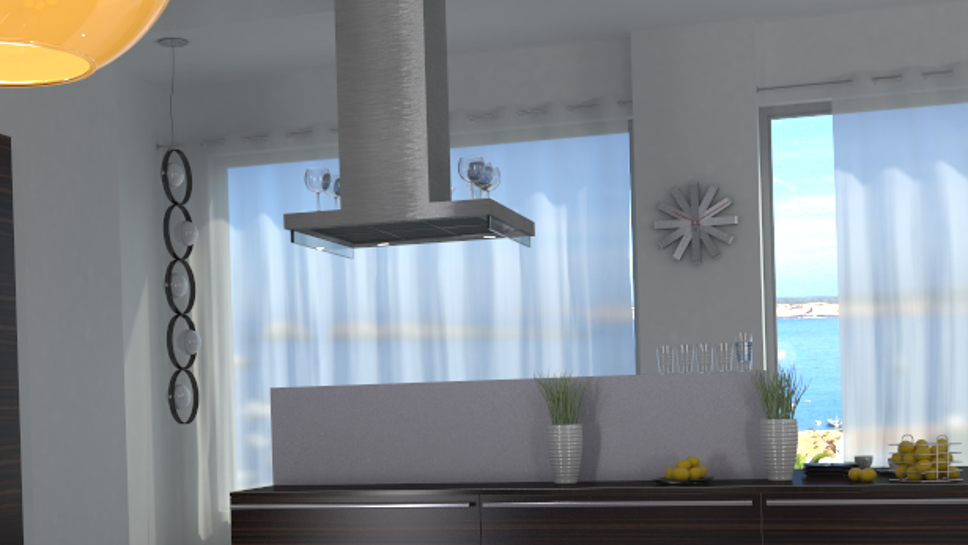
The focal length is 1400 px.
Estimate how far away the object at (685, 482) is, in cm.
562.5
